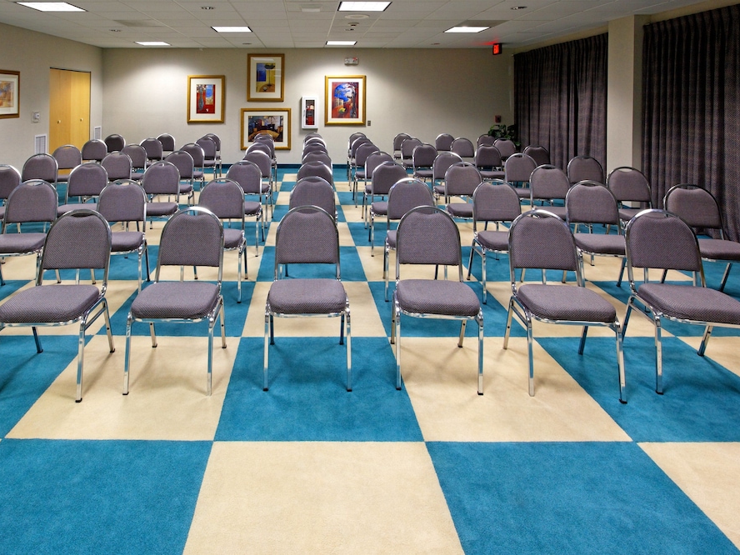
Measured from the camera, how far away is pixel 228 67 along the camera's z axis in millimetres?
16432

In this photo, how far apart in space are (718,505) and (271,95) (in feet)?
51.3

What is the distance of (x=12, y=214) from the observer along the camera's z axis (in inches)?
223

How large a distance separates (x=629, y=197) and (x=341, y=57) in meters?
11.1

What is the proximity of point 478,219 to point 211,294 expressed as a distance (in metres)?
3.19

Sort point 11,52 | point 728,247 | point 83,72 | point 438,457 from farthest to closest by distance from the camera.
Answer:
point 83,72, point 11,52, point 728,247, point 438,457

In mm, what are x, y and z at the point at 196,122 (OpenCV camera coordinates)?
(-4707, -4208, 16711)

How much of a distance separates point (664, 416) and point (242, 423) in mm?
2369

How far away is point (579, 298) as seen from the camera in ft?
12.7

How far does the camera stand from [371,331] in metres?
4.86

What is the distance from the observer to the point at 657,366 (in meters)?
3.83

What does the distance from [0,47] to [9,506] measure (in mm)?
11265

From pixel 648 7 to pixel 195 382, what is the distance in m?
8.49

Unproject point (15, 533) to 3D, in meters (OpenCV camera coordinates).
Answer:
(-1.40, 1.01, 2.43)

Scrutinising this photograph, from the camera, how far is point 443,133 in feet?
51.3

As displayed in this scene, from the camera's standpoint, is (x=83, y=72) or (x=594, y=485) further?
(x=83, y=72)

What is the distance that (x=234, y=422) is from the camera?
3391 mm

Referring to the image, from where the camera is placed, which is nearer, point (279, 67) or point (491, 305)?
point (491, 305)

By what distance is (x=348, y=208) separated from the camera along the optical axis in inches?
415

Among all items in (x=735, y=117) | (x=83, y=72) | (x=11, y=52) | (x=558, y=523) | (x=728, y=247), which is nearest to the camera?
(x=558, y=523)

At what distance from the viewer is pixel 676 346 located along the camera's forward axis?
15.2 ft

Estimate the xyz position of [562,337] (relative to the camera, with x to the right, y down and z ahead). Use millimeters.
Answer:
(1493, 462, 4834)

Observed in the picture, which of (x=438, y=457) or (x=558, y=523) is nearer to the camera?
(x=558, y=523)
